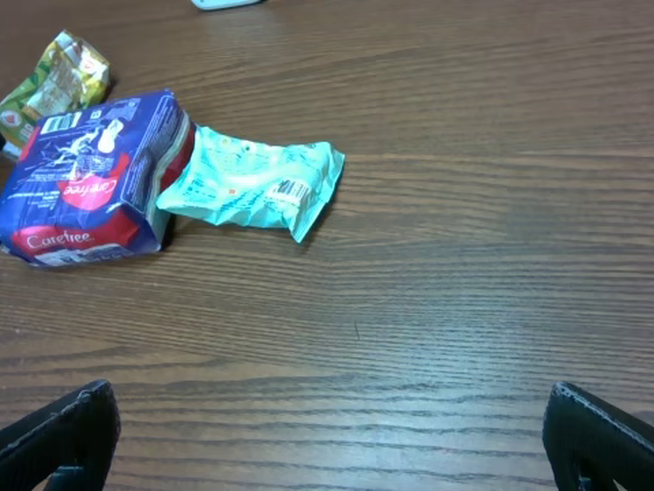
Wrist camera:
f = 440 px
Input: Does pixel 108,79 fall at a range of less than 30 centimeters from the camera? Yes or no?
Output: No
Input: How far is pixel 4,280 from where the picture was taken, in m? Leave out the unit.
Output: 0.356
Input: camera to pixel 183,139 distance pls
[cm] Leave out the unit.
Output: 33.3
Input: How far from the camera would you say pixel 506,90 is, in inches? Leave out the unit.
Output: 13.2
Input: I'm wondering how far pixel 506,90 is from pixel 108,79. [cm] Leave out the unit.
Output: 37.9
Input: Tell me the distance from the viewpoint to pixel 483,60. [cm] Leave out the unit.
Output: 35.8
